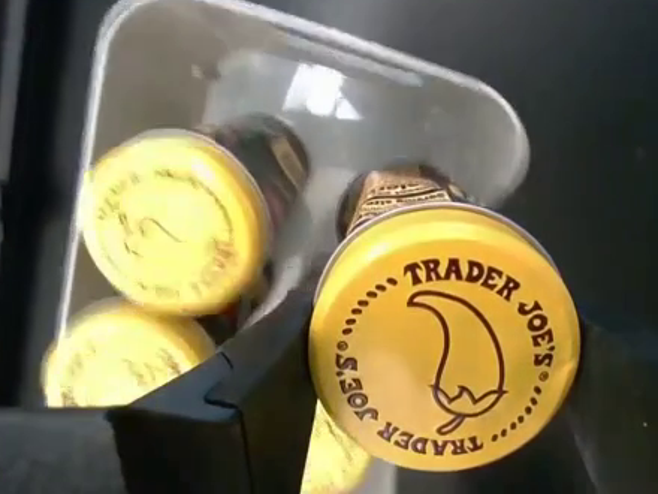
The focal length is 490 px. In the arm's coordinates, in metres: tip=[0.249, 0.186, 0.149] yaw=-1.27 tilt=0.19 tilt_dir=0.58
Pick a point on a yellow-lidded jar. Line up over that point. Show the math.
Yellow-lidded jar: at (443, 336)
Where the gripper would land: (431, 315)
Gap right in the picture ≈ 0.001 m
Gap up in the picture ≈ 0.006 m (measured in the arm's xy plane; from this camera angle, the point appears below the landing spot)
Picture right, in the arm's axes = (cos(yaw), sin(yaw)) = (cos(-1.27), sin(-1.27)) = (0.296, -0.955)
Picture up, in the arm's axes = (-sin(yaw), cos(yaw)) = (0.955, 0.296)
Move = gap right × picture right + gap up × picture up = 0.001 × (0.296, -0.955) + 0.006 × (0.955, 0.296) = (0.006, 0.001) m
New position = tip + move = (0.249, 0.186) + (0.006, 0.001) = (0.255, 0.187) m
Length of the move = √(0.006² + 0.001²) = 0.006 m
Already lined up (within 0.02 m)? 0.006 < 0.02, so yes
